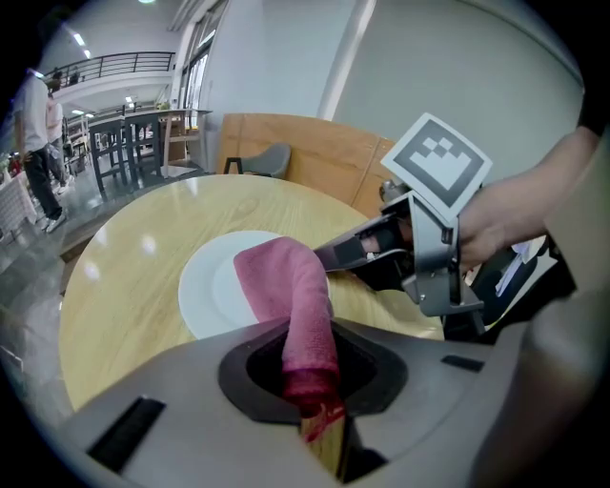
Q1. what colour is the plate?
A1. The plate is white.

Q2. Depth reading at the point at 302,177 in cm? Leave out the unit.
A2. 96.1

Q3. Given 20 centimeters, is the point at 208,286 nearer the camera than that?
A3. yes

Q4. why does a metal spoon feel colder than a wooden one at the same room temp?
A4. Metal conducts heat away from your hand faster than wood does.

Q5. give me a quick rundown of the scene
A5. It's an indoor space that looks like a cafeteria, with a round table, a plate and a piece of fabric held by the gripper. A person's arm reaches in from the right near a black-and-white marker. There are tall chairs and people standing in the background on the left.

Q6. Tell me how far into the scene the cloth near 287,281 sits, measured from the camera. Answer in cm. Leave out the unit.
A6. 12.8

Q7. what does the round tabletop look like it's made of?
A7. Light wood or wood-effect laminate

